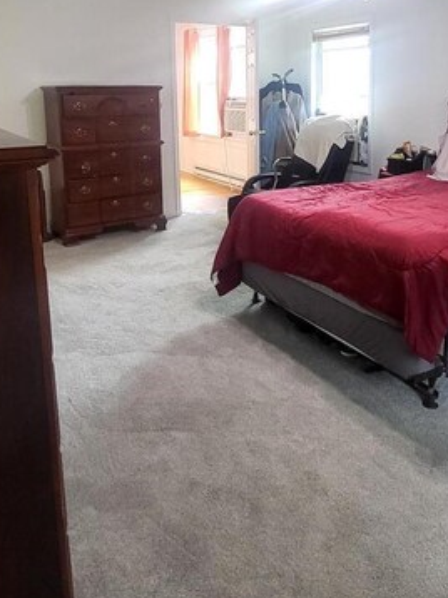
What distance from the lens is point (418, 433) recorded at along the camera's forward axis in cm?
228

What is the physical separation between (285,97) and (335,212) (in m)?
3.33

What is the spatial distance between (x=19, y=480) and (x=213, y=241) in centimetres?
383

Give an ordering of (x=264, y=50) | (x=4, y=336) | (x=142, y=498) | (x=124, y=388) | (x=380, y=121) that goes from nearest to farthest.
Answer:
(x=4, y=336), (x=142, y=498), (x=124, y=388), (x=380, y=121), (x=264, y=50)

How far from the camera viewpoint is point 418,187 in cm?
339

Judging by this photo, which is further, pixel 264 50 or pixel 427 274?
pixel 264 50

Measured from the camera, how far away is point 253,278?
334 centimetres

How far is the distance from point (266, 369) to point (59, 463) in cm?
173

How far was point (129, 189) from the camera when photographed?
490 cm

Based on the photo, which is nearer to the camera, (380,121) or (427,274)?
(427,274)

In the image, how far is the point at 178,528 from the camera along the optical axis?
6.36 feet

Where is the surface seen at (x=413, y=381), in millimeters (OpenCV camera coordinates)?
(829, 324, 2445)

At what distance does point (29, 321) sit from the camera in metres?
1.03

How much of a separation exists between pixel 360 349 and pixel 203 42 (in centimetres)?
580

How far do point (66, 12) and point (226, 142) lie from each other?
2.78 meters

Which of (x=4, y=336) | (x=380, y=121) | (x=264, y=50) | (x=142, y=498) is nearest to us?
(x=4, y=336)

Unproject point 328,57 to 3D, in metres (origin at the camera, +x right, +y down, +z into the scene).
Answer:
(1.10, -2.55, 5.30)

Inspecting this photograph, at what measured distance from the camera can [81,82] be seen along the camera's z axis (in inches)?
189

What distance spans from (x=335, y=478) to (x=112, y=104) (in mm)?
3620

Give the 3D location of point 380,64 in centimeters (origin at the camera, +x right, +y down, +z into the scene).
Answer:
(138, -209, 445)

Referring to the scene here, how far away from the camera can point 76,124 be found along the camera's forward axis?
4.45 meters

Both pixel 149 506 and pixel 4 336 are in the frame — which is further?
pixel 149 506

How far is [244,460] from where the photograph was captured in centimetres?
221
